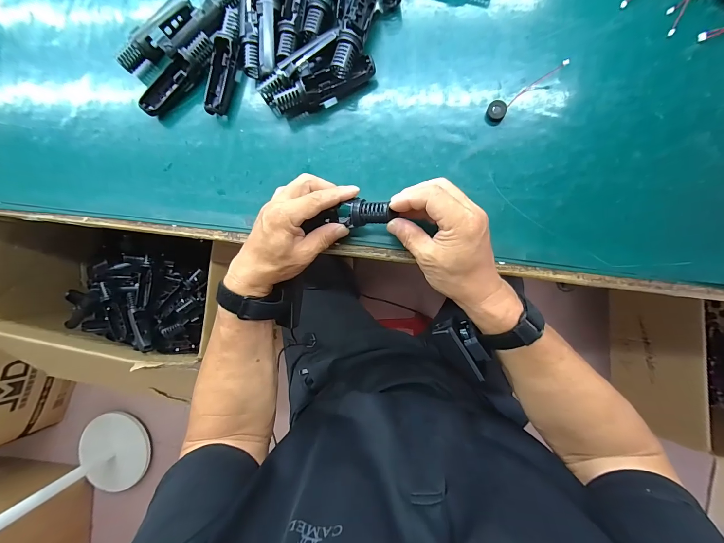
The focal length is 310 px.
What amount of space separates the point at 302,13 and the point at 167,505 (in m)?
0.52

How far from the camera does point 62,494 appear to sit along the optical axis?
106.8cm

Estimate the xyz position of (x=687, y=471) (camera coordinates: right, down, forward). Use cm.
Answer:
(77.6, 47.7, 73.7)

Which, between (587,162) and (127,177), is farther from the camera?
(127,177)

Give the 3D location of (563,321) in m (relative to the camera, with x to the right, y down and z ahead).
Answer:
(0.773, 0.193, 1.185)

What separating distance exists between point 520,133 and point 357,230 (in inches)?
8.46

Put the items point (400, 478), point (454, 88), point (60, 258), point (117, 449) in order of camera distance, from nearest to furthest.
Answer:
point (400, 478) < point (454, 88) < point (60, 258) < point (117, 449)

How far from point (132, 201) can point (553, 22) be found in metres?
0.56

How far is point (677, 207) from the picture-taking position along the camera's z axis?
1.067 feet

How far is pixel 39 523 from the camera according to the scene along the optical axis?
101.6 centimetres

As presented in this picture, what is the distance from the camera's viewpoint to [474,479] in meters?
0.25

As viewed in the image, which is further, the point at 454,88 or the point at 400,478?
the point at 454,88

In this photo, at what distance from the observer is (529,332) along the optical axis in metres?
0.29

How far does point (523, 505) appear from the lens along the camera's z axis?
223 mm

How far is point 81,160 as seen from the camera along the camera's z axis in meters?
0.42

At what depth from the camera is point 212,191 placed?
0.39 m

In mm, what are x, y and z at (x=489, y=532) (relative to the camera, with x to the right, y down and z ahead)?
(84, 172, 204)

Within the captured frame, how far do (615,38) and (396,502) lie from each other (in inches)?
19.86

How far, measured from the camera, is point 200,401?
33.1 cm

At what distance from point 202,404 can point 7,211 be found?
412mm

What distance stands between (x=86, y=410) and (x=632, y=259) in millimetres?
1955

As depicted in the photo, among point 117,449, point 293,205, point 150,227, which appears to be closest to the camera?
point 293,205

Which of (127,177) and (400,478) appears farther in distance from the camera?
(127,177)
